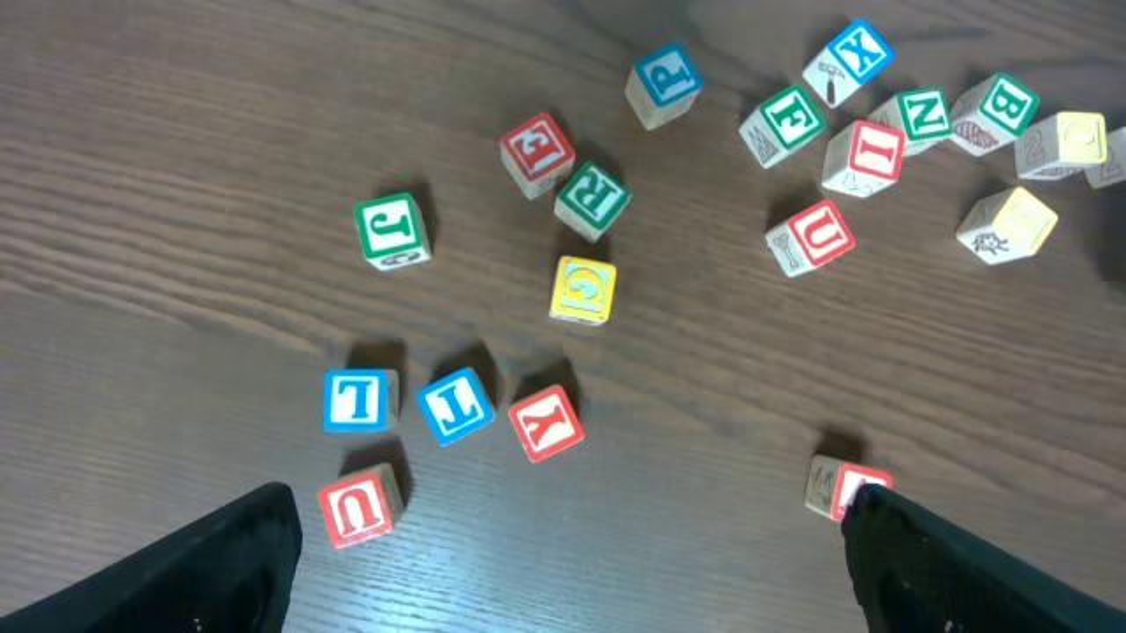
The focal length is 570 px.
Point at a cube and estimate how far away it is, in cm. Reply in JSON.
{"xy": [783, 123], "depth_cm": 31.1}
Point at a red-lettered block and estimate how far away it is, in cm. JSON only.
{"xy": [546, 421], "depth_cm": 28.6}
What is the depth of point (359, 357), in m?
0.31
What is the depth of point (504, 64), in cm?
33.4
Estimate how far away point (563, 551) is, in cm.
31.0
